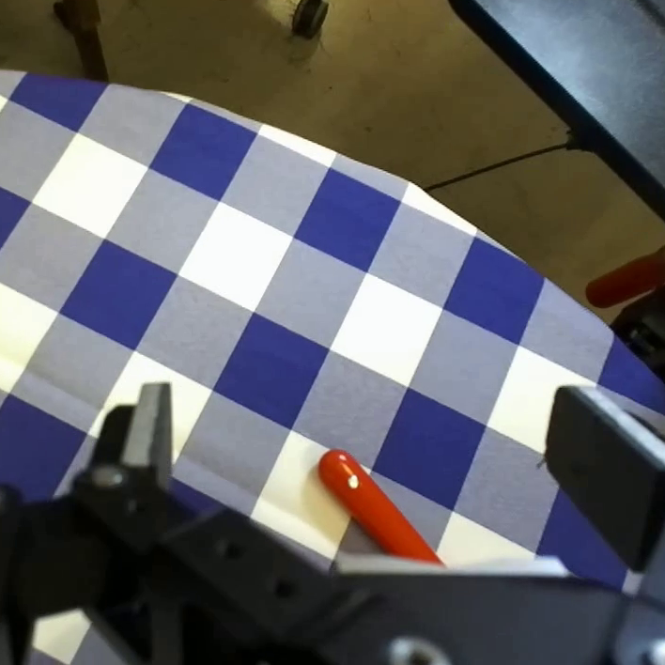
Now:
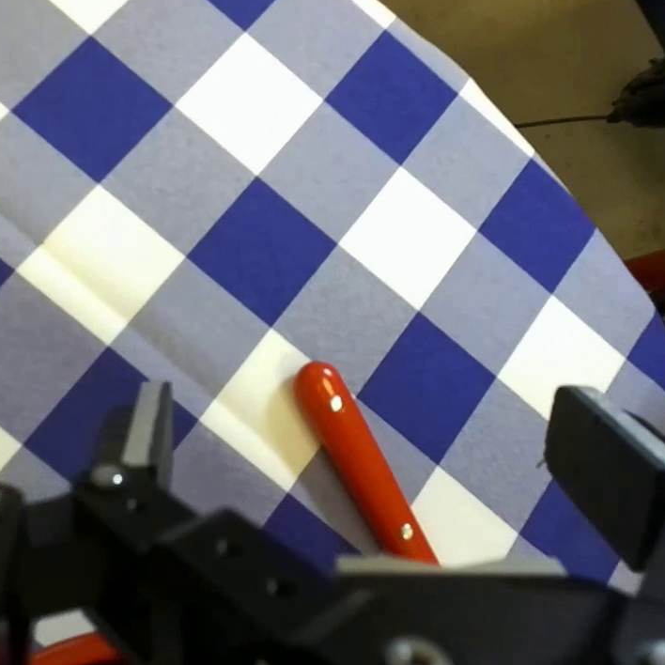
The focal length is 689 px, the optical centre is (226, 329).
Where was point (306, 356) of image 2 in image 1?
[324, 446]
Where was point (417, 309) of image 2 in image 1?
[406, 386]
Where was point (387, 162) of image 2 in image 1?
[355, 272]
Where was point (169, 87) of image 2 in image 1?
[171, 261]
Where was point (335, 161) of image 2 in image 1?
[313, 283]
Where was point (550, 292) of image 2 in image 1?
[517, 344]
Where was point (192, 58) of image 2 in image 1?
[183, 234]
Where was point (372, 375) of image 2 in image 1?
[381, 449]
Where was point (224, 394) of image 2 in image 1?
[266, 492]
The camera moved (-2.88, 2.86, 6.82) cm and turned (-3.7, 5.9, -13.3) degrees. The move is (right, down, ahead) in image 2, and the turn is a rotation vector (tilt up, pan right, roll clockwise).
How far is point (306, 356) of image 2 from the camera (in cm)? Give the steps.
Same point in image 1: (324, 446)
Lens distortion: small
Corrected for the turn = (324, 446) rotated by (3.7, -5.9, 13.3) degrees = (229, 411)
Parallax in x = 229 - 306 = -77 px
Pixels from centre = 229 - 226 = 3 px
Depth = (focal length * move right - pixels from centre * move ahead) / parallax = (689 * (-2.88) - 3 * 6.82) / (-77) = (-1984.32 - 20.46) / (-77) = -2004.78 / (-77) = 26.0 cm
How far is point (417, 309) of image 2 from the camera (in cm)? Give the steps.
Same point in image 1: (406, 386)
Lens distortion: small
Corrected for the turn = (406, 386) rotated by (3.7, -5.9, 13.3) degrees = (320, 372)
Parallax in x = 320 - 417 = -97 px
Pixels from centre = 320 - 226 = 94 px
Depth = (focal length * move right - pixels from centre * move ahead) / parallax = (689 * (-2.88) - 94 * 6.82) / (-97) = (-1984.32 - 641.08) / (-97) = -2625.4 / (-97) = 27.1 cm
